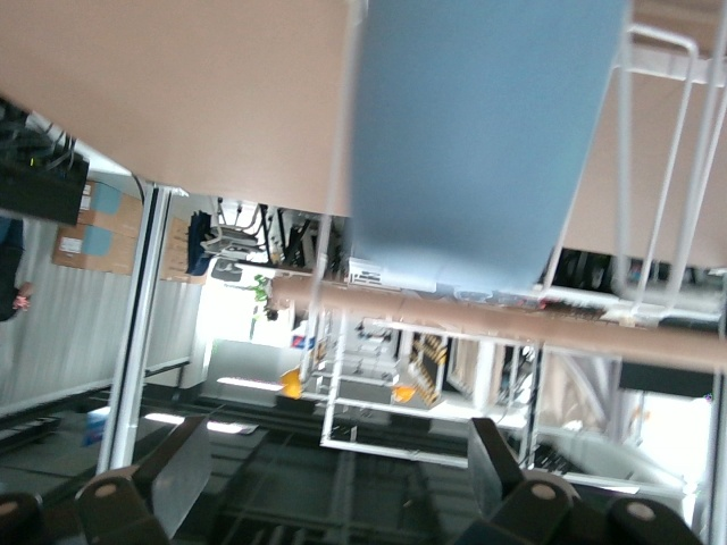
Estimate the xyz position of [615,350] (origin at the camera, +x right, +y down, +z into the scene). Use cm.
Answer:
(10.0, 2.9, 17.5)

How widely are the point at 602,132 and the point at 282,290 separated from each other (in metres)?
0.333

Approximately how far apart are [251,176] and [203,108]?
0.232 m

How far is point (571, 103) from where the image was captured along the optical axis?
0.185 m

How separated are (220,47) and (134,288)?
24.32 inches

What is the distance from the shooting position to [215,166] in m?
0.652

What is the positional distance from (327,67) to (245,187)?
1.483ft

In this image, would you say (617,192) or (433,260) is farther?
(617,192)

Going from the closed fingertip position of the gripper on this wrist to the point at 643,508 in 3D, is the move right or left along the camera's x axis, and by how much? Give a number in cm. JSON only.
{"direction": "right", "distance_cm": 7.1}

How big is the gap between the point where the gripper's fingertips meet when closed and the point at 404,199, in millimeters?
102

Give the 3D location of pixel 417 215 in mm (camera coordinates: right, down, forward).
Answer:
(21, -26, 187)

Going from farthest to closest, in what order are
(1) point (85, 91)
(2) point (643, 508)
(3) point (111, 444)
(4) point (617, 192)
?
(3) point (111, 444) > (4) point (617, 192) > (1) point (85, 91) > (2) point (643, 508)

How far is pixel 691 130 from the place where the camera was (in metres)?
0.345

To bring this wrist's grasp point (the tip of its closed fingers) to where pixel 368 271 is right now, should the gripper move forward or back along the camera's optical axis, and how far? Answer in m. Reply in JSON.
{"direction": "forward", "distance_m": 0.025}

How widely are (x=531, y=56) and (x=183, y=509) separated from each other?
0.211 meters

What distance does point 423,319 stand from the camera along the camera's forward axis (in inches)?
6.74

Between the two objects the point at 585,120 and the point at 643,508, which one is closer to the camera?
the point at 643,508

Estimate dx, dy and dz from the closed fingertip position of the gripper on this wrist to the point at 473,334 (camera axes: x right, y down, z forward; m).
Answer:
(0.052, -0.040, 0.009)

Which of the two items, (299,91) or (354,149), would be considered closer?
(354,149)

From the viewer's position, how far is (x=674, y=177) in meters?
0.441

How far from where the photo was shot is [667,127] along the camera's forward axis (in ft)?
1.137

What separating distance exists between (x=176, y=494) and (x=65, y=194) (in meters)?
0.774

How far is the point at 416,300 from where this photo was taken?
0.171 metres

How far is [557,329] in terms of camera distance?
173 millimetres

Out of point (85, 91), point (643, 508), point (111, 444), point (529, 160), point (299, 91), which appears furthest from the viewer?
point (111, 444)

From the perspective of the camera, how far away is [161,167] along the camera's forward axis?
70.2 cm

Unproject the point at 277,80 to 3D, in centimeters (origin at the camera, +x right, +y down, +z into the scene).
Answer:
(-7.4, -16.4, 36.4)
